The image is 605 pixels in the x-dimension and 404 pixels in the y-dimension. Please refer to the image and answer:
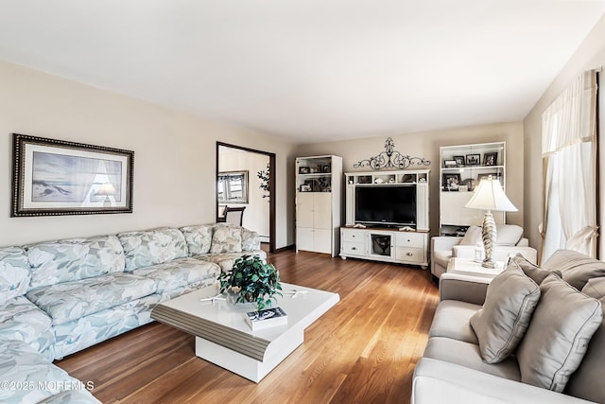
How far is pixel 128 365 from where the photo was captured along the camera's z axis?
1.99 m

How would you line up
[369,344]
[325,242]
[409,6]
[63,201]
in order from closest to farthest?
[409,6]
[369,344]
[63,201]
[325,242]

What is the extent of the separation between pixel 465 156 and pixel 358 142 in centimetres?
194

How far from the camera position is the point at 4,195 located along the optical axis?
8.11 feet

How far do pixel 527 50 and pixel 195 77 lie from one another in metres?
2.92

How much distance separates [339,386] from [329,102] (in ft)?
9.73

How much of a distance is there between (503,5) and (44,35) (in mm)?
3135

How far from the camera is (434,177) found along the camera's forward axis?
16.6ft

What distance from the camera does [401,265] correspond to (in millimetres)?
4949

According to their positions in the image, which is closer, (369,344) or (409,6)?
(409,6)

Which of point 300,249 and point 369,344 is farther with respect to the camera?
point 300,249

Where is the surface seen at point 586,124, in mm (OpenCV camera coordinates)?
(1936, -528, 1938)

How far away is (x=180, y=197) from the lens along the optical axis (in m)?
3.93

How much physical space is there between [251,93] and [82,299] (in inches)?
98.0

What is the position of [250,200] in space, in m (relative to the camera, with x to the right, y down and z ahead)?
(-1.35, -0.05, 7.29)

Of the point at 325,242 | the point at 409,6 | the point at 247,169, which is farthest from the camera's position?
the point at 247,169

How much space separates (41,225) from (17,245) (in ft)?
0.78

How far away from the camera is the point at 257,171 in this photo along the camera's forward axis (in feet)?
23.3

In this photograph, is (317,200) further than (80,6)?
Yes

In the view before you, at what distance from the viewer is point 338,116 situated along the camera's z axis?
4.17m

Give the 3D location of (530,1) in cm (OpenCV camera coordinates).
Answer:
(138, -121, 171)

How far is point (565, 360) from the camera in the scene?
993 millimetres

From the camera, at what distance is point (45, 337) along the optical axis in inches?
72.4
